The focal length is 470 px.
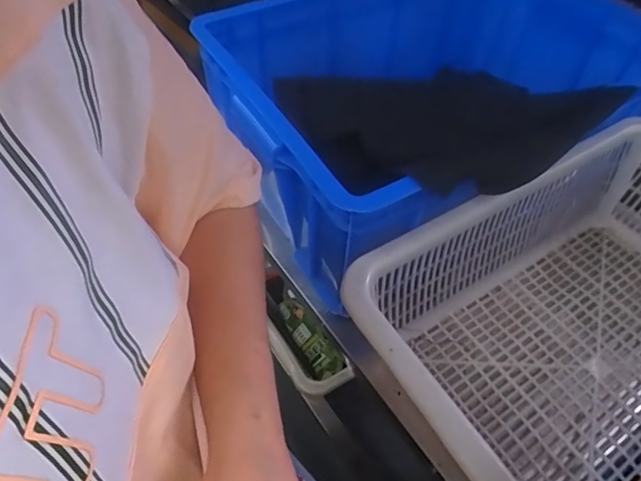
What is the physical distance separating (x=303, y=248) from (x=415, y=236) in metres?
0.170

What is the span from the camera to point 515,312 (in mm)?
561

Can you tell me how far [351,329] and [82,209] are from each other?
0.403 m

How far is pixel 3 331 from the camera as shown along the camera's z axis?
0.140 meters

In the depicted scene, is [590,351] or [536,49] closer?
[590,351]

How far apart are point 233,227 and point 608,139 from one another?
1.682ft

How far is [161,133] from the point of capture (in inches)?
8.82

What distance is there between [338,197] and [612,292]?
1.332 feet

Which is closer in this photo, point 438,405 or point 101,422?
point 101,422

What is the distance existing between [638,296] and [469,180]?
1.082 ft

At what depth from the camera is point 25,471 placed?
14.3cm

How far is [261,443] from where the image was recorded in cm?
22.3

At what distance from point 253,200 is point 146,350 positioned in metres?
0.159

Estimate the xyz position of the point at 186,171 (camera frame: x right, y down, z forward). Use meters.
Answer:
(-0.073, -0.038, 0.257)

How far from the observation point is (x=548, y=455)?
46.1 cm

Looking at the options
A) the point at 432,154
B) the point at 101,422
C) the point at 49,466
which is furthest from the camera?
the point at 432,154

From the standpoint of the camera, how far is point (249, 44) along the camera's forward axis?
60.6cm

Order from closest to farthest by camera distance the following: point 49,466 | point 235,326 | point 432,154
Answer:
point 49,466 → point 235,326 → point 432,154

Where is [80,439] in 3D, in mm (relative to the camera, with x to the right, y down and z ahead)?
(-82, 68, 162)

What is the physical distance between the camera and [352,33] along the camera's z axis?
0.615 meters

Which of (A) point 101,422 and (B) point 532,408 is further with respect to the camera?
(B) point 532,408

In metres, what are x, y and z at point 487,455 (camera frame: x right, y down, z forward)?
(0.114, 0.146, 0.327)

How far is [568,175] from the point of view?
568 mm
